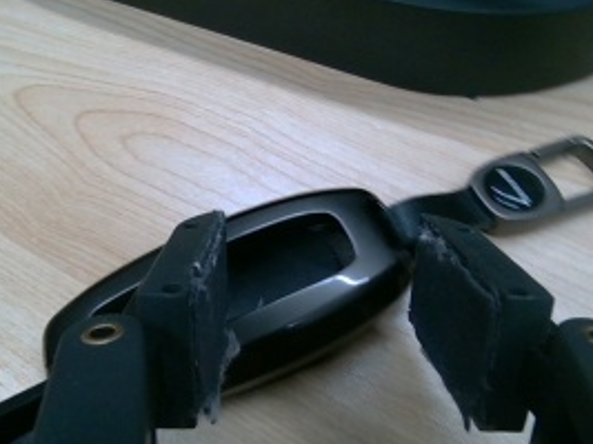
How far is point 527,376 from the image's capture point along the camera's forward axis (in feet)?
0.232

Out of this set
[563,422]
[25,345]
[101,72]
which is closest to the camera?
[563,422]

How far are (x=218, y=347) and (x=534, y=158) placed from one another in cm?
10.7

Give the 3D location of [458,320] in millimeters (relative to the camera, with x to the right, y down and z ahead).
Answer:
(27, 16, 80)

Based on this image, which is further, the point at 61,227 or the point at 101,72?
the point at 101,72

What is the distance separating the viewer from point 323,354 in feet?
0.357

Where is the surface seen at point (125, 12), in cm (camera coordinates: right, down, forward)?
(-6.8, -8.3, 19.1)

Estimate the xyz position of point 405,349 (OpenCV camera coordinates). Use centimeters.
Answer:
(2.6, 3.0, 11.5)

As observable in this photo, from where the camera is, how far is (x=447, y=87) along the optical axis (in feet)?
0.507

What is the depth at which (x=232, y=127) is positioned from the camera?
0.511 ft

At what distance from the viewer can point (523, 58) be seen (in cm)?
14.3

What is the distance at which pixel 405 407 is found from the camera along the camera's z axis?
10.8 centimetres

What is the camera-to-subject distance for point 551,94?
0.510 feet

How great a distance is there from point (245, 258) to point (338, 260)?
19mm

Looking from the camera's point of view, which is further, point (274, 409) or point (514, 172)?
point (514, 172)

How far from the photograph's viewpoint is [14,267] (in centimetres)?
13.3

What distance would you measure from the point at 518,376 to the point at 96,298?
0.258ft

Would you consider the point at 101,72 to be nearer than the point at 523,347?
No

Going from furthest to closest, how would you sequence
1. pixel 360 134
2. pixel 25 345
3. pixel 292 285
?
1. pixel 360 134
2. pixel 25 345
3. pixel 292 285

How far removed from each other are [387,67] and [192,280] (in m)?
0.110

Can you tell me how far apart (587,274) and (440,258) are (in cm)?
6.0

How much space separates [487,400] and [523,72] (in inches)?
4.37

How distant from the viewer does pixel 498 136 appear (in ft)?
0.485
